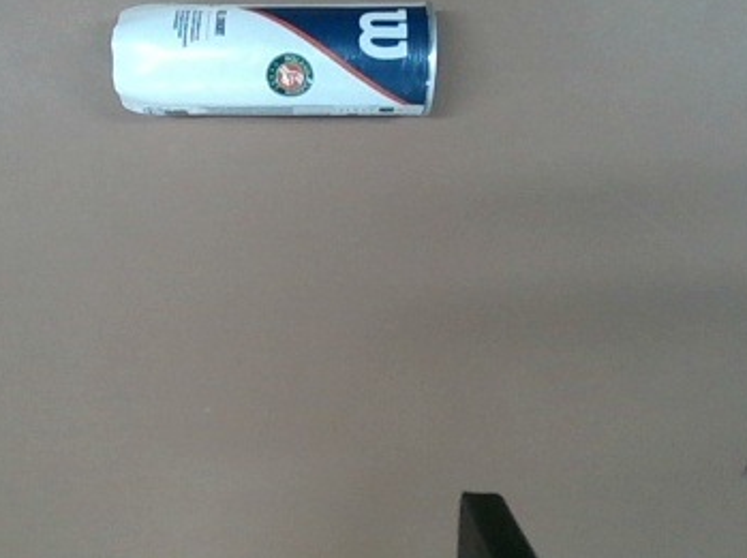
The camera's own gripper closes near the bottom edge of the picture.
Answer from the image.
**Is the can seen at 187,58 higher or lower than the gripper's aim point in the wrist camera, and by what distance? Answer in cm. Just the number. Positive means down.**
-13.8

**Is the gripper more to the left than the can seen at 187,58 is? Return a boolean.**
false

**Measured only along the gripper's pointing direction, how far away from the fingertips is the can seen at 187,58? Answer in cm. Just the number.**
38.3

